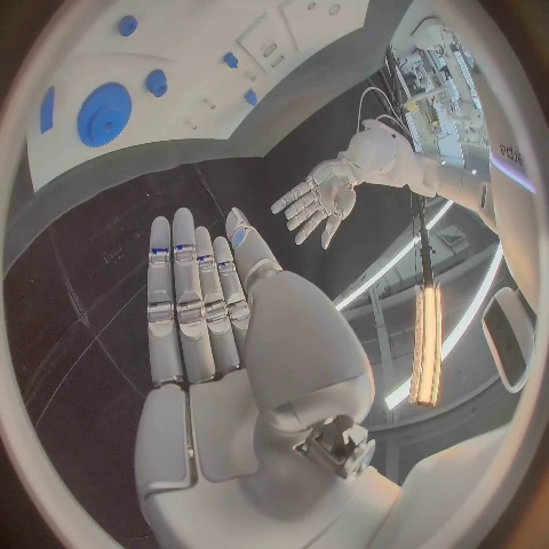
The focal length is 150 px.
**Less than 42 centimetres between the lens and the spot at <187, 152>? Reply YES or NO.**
YES

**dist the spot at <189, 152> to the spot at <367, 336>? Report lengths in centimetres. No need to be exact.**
roughly 330 centimetres

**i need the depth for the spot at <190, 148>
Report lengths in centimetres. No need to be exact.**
roughly 20 centimetres

